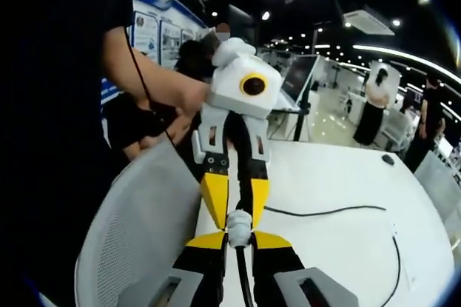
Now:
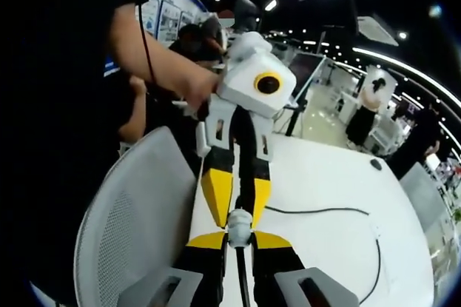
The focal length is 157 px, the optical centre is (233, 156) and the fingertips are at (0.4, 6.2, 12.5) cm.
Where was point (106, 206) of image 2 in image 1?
[108, 216]
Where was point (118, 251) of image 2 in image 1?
[121, 258]
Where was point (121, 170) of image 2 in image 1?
[124, 182]
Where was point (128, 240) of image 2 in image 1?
[131, 246]
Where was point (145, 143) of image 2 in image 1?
[146, 155]
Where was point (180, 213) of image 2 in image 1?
[186, 220]
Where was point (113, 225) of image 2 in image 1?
[116, 233]
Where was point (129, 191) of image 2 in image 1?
[132, 201]
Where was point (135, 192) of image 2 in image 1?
[138, 202]
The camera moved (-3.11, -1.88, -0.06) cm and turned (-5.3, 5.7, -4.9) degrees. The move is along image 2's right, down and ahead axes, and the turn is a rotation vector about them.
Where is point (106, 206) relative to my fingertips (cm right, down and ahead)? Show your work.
In image 1: (108, 216)
Lens distortion: too large to triangulate
Estimated depth ≈ 16.3 cm
Right of the camera ≈ -18.6 cm
Down from the camera ≈ 7.4 cm
From the fingertips = (right, down, depth) − fingertips = (-18.6, 7.4, 16.3) − (0.4, 6.2, 12.5) = (-19.0, 1.2, 3.8) cm
Would the fingertips close on that exact spot? no
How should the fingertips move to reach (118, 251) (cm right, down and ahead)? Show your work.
In image 1: (121, 258)
Lens distortion: too large to triangulate
Estimated depth ≈ 15.6 cm
Right of the camera ≈ -17.5 cm
Down from the camera ≈ 14.6 cm
From the fingertips = (right, down, depth) − fingertips = (-17.5, 14.6, 15.6) − (0.4, 6.2, 12.5) = (-17.9, 8.4, 3.1) cm
Would the fingertips close on that exact spot? no
